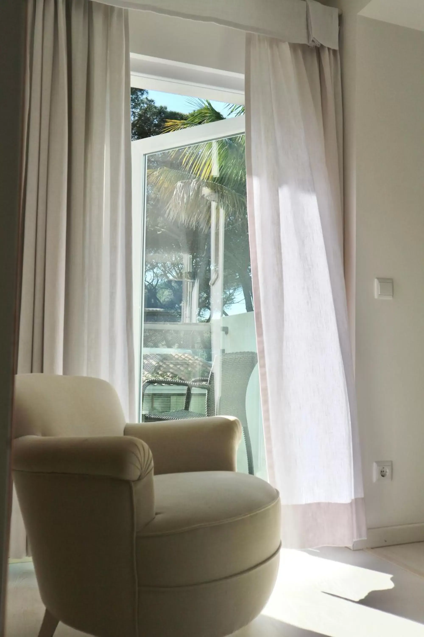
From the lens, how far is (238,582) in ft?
4.70

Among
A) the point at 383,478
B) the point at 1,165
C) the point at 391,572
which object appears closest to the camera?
the point at 1,165

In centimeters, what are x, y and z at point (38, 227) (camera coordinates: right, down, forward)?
(-74, -39, 226)

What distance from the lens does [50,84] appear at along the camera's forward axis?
2.31m

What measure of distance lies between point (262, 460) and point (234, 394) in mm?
394

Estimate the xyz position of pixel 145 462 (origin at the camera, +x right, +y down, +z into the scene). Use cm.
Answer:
(-17, 37, 137)

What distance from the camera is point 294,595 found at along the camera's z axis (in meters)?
2.02

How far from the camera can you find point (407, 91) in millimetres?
2838

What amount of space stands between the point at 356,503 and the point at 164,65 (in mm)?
2375

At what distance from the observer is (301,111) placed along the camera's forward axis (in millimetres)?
2668

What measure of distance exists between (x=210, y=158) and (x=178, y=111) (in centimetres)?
33

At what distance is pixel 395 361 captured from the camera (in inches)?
108

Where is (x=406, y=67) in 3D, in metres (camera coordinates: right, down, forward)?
(1.04, -1.34, 2.84)

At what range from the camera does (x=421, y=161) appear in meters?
2.85

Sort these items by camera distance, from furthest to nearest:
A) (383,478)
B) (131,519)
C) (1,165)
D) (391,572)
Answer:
1. (383,478)
2. (391,572)
3. (131,519)
4. (1,165)

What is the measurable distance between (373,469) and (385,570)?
0.50 metres

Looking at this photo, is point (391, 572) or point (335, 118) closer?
point (391, 572)

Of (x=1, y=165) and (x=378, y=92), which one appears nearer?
(x=1, y=165)

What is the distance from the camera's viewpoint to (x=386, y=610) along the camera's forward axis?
6.19ft

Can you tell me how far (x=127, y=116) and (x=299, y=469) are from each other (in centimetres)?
181

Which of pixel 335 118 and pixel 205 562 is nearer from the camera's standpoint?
pixel 205 562

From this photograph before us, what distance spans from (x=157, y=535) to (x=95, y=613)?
260mm

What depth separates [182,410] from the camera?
9.26 feet
